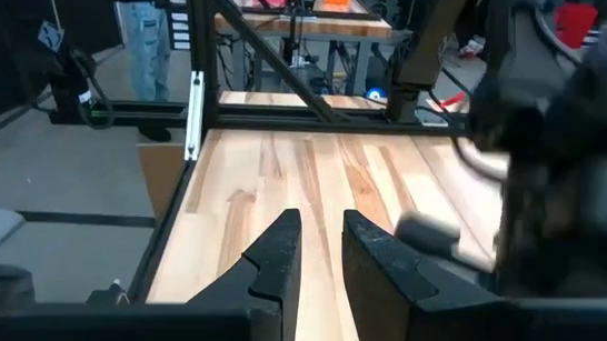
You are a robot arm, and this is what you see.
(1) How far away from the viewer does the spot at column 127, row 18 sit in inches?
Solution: About 64.8 inches.
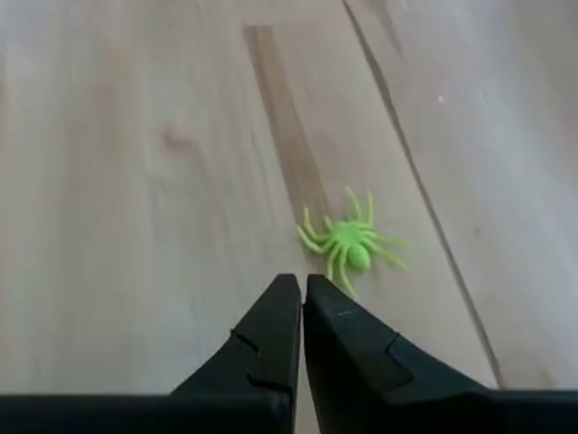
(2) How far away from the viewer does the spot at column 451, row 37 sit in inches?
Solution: About 7.5 inches.
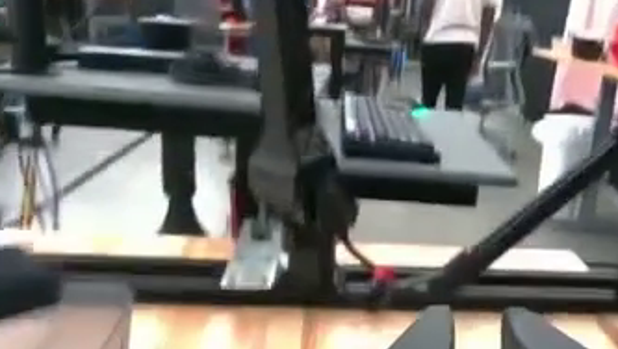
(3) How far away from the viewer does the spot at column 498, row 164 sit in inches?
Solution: About 38.3 inches.
